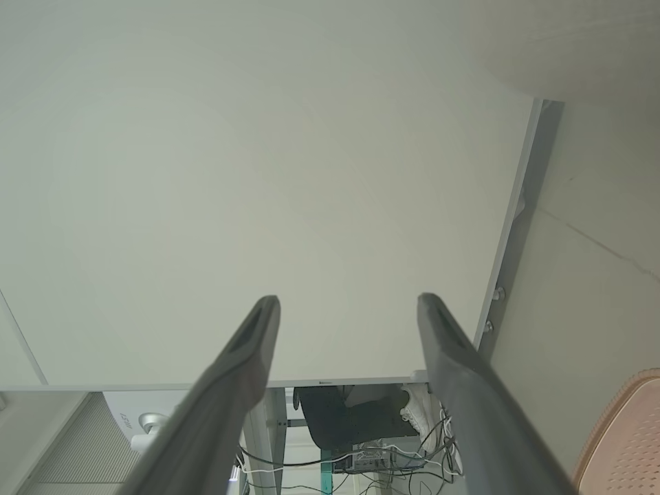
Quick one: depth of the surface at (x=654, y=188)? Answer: Approx. 47.3 centimeters.
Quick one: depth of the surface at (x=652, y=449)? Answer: Approx. 37.3 centimeters.
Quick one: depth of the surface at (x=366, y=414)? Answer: Approx. 144.0 centimeters.
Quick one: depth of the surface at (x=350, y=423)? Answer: Approx. 140.2 centimeters.
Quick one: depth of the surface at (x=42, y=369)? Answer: Approx. 87.1 centimeters.
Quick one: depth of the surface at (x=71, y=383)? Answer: Approx. 88.8 centimeters.
